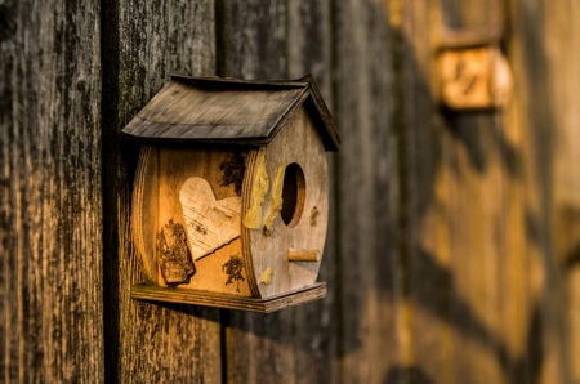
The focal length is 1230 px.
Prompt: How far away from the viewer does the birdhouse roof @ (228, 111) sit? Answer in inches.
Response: 37.3 in

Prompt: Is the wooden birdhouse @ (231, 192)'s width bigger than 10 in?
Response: Nope

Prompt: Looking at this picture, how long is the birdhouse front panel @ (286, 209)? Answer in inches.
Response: 6.0 in

